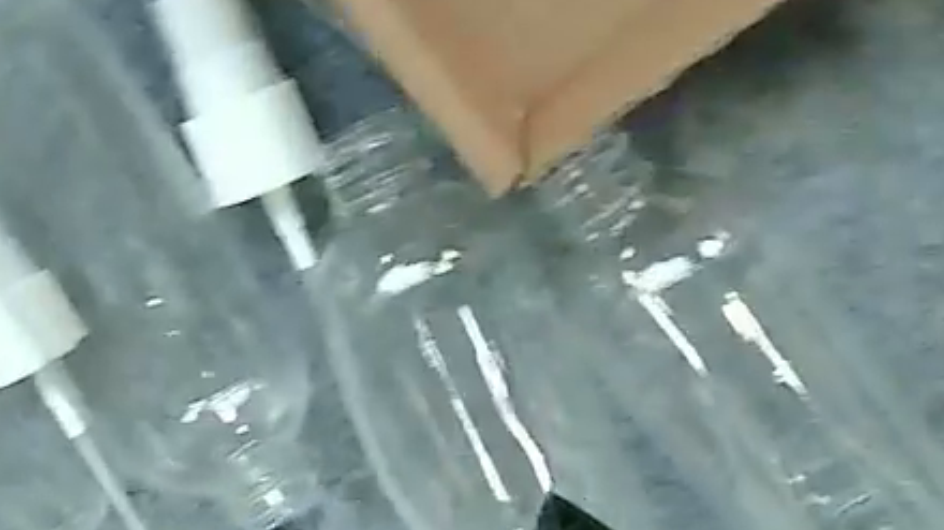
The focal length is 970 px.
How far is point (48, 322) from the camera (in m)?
0.199
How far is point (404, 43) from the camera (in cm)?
14.6
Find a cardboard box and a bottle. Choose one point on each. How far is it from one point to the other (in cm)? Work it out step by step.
Cardboard box: at (528, 9), depth ≈ 17.7 cm
Bottle: at (732, 363), depth ≈ 20.7 cm
Offset in the image plane ≈ 8.0 cm
Depth offset = 20.7 − 17.7 = 3.0 cm
Distance = √(offset in the image plane² + depth offset²) = √(8.0² + 3.0²) = 8.5 cm
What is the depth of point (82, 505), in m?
0.226
